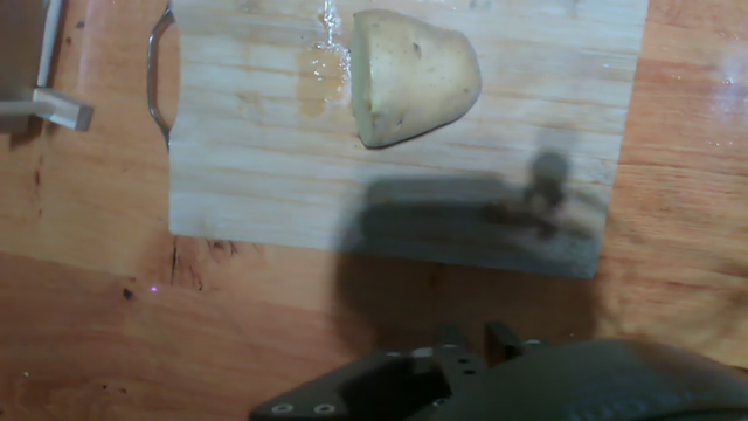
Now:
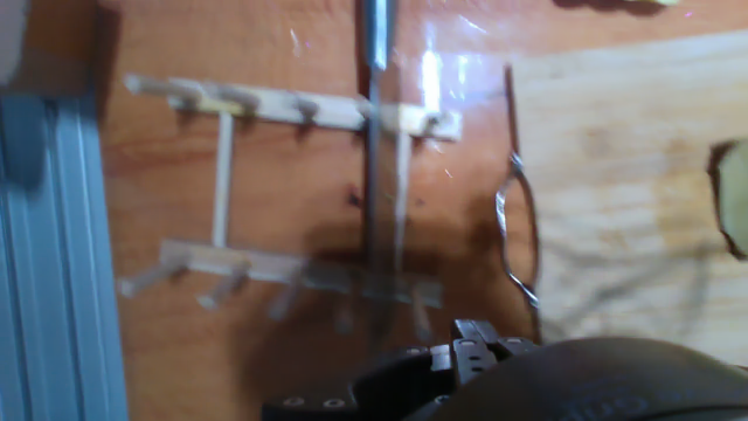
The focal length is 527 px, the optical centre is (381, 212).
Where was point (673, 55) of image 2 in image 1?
out of view
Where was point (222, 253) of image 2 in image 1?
out of view
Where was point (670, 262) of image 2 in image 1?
[301, 135]
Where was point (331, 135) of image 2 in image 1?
out of view
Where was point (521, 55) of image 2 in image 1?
out of view
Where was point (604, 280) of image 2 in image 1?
[237, 138]
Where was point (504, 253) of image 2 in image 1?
[154, 92]
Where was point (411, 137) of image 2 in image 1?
out of view
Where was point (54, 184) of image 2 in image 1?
out of view
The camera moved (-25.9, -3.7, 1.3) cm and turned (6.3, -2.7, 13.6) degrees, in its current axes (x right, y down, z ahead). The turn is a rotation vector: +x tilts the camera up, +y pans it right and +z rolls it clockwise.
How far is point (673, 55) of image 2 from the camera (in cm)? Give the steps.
Same point in image 1: out of view, so can't triangulate
Depth ≈ 37.0 cm
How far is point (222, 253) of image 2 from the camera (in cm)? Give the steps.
Same point in image 1: out of view, so can't triangulate
Depth ≈ 40.1 cm
